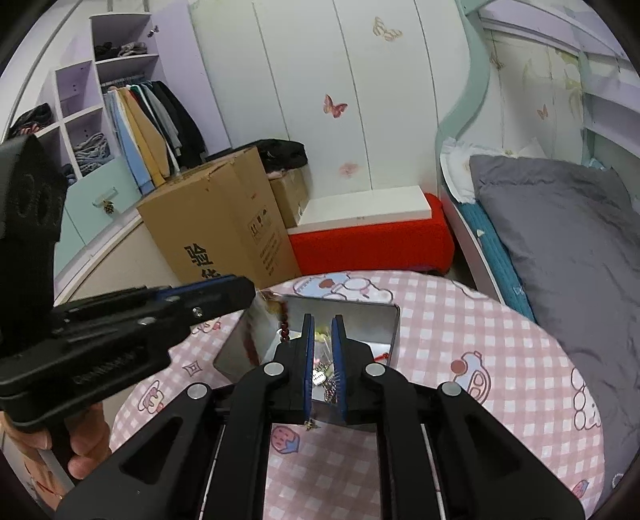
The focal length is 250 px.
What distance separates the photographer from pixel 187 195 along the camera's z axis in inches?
26.85

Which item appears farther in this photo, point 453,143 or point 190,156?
point 190,156

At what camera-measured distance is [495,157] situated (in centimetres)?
83.6

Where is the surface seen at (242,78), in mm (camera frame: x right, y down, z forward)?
(-404, -963, 1004)

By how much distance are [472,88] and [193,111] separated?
1.47 m

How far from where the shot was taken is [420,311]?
25.7 centimetres

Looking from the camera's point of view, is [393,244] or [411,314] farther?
[393,244]

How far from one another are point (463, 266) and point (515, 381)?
113.4cm

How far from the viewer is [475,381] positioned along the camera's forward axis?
0.18 metres

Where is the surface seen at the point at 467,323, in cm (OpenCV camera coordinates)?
(16.0, 6.8, 22.6)

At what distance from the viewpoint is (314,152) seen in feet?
4.08

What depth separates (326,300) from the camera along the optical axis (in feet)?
0.72

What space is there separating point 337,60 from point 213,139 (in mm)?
784

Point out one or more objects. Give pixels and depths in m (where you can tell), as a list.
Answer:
- dark red bead bracelet (283, 320)
- round pink checked table (479, 320): 0.224 m
- brown cardboard box (223, 232): 0.764 m
- grey metal tin (383, 316): 0.208 m

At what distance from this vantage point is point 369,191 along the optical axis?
1.30m

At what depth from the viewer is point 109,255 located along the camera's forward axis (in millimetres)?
666

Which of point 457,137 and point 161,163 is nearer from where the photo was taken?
point 161,163

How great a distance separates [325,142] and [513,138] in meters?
1.07
